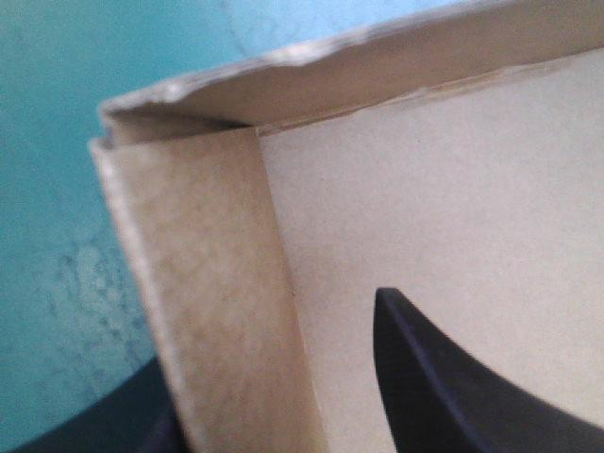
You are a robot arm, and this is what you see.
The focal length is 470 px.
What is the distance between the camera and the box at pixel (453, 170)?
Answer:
About 0.173 m
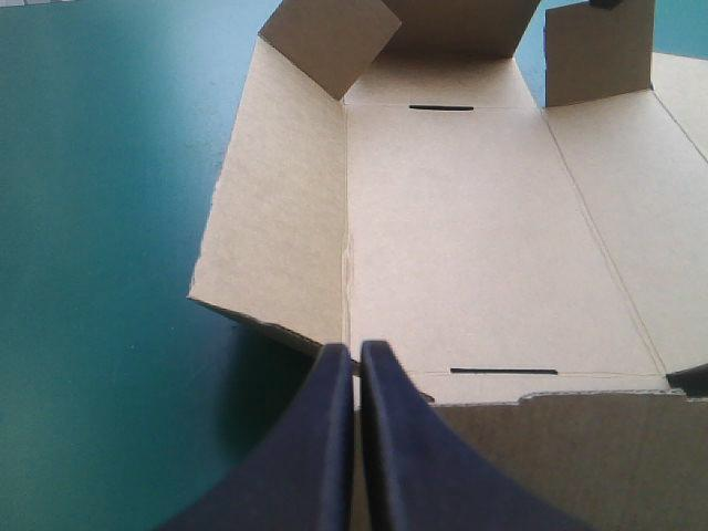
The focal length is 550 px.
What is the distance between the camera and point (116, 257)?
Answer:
About 0.366 m
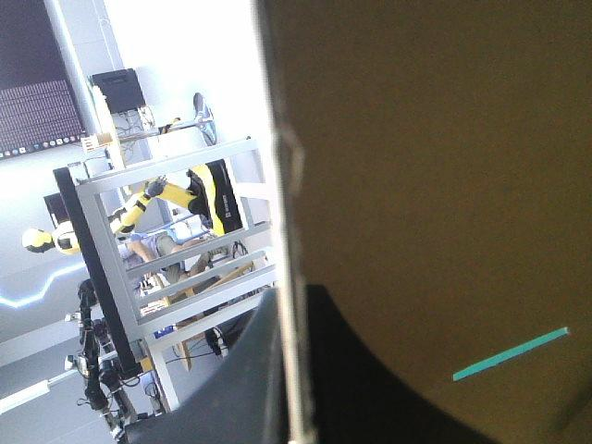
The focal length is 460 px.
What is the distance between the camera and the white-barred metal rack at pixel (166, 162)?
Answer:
About 1.840 m
